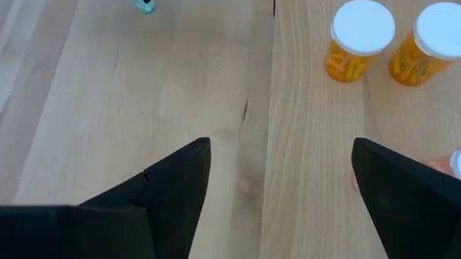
Estimate the straight-line distance from the gripper tips to the white cap at pixel 363,24. Round it. About 14 centimeters.
